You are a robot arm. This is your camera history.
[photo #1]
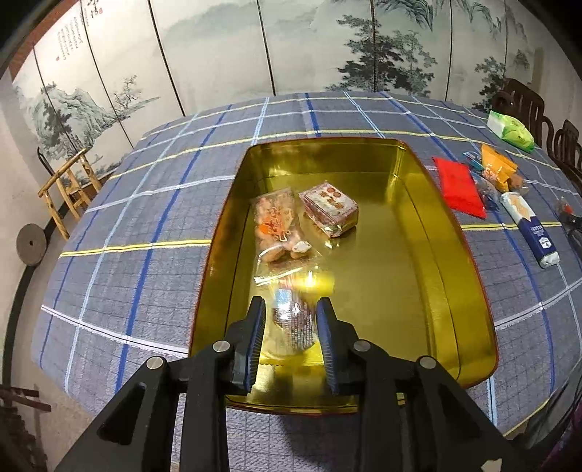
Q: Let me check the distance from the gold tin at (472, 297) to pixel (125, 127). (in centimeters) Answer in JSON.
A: {"value_cm": 162.5}
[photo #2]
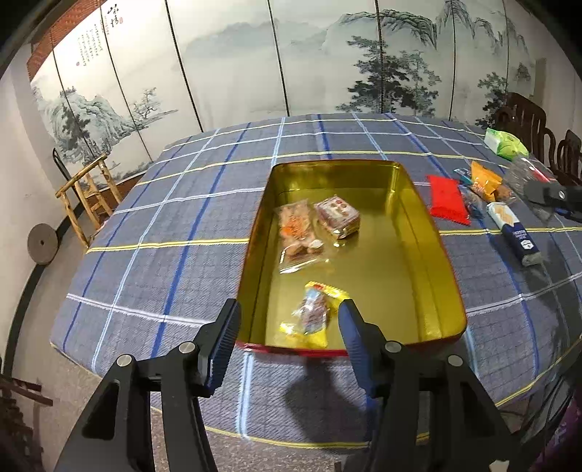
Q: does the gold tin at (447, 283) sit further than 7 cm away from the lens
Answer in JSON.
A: {"value": true}
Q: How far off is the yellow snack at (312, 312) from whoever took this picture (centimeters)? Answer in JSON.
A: {"value_cm": 17.5}
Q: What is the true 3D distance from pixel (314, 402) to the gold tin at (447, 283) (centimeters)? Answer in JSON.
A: {"value_cm": 14.6}
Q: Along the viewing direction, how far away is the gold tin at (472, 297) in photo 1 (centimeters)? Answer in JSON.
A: {"value_cm": 10.7}
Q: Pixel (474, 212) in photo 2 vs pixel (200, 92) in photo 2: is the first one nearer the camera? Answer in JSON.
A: {"value": true}
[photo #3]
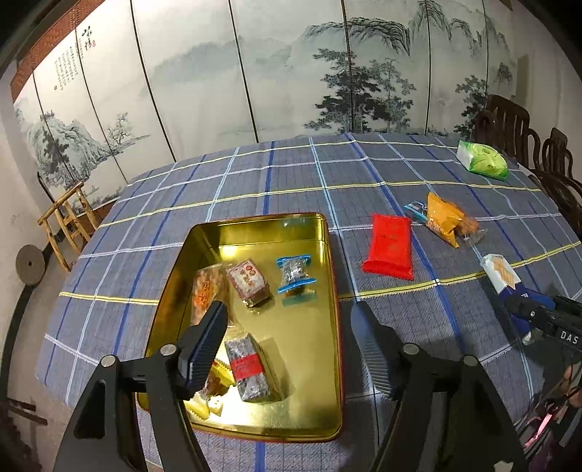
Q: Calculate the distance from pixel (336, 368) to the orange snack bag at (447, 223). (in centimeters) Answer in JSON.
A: {"value_cm": 23.6}
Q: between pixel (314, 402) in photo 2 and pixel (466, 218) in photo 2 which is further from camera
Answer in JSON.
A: {"value": "pixel (466, 218) in photo 2"}
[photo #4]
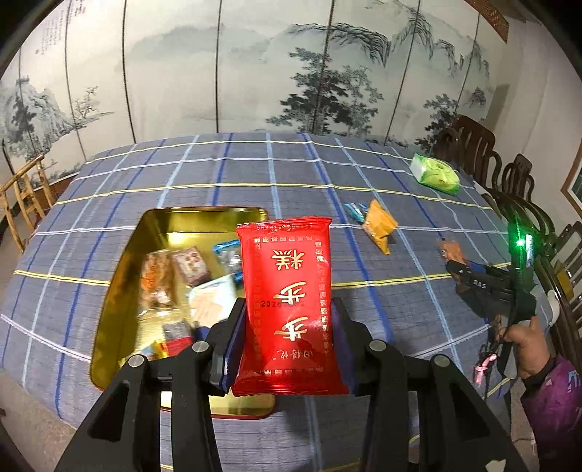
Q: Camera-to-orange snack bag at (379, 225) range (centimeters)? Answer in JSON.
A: {"value_cm": 31.4}
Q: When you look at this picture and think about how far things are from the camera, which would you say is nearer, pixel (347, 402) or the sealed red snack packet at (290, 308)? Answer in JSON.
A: {"value": "sealed red snack packet at (290, 308)"}
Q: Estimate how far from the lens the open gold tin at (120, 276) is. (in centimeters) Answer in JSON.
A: {"value_cm": 19.9}
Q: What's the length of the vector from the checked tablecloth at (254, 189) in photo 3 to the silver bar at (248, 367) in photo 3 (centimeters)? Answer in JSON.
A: {"value_cm": 32.8}
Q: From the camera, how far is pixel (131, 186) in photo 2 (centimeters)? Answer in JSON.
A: {"value_cm": 138.5}
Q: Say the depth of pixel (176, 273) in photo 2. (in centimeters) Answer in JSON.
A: {"value_cm": 25.0}
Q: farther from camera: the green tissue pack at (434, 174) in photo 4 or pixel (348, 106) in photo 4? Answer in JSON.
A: {"value": "pixel (348, 106) in photo 4"}
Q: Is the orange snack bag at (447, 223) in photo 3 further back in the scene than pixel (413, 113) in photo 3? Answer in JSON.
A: {"value": false}
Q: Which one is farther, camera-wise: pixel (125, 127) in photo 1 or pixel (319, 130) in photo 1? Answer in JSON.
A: {"value": "pixel (125, 127) in photo 1"}
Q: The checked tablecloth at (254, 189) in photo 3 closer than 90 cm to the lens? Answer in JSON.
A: {"value": true}
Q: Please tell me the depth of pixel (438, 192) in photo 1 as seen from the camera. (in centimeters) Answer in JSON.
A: {"value_cm": 15.2}
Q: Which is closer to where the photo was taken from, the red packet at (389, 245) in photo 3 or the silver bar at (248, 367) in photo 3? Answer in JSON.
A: {"value": "silver bar"}
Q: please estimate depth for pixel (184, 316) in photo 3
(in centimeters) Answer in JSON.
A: {"value_cm": 23.8}
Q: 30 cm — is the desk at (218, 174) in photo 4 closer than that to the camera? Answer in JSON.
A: {"value": false}
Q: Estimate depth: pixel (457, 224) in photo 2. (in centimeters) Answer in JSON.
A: {"value_cm": 24.0}
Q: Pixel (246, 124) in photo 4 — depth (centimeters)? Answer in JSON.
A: {"value_cm": 100.4}
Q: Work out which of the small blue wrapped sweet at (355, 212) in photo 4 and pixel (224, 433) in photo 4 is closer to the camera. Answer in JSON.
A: {"value": "pixel (224, 433) in photo 4"}
